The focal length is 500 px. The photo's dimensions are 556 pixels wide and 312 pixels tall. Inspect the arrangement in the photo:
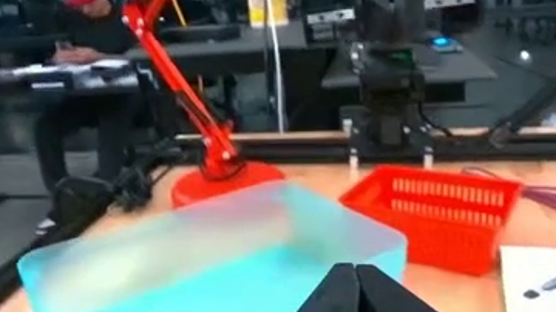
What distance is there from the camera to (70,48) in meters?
2.54

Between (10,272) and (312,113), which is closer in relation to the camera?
(10,272)

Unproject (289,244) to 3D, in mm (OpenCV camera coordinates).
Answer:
(12, 92, 512)

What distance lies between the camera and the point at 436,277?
0.44m

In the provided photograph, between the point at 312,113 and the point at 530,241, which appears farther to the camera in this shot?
the point at 312,113

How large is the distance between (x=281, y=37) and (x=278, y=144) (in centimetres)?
40.5

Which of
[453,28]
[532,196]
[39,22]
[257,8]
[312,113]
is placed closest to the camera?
[453,28]

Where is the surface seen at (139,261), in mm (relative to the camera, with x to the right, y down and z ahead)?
(-123, 95, 444)

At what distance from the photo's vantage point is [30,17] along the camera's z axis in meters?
3.27

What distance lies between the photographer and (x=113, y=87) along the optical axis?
1980mm

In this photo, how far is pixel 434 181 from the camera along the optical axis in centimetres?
53.1

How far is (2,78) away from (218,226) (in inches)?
77.53

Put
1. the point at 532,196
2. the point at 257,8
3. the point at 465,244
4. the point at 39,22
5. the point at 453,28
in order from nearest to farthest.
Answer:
the point at 465,244
the point at 453,28
the point at 532,196
the point at 257,8
the point at 39,22

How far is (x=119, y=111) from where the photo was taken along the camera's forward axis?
248.1 cm

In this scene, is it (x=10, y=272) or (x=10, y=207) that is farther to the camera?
(x=10, y=207)

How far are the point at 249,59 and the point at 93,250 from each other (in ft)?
2.33

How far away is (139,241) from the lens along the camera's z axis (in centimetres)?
44.1

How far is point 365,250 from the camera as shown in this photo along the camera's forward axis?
41.9 centimetres

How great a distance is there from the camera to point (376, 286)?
8.8cm

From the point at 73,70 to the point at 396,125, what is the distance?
1.75 meters

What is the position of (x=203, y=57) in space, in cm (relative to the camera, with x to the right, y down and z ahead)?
(-15.6, -20.4, 107.8)

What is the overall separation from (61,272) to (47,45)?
2.96 m

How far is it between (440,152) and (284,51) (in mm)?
440
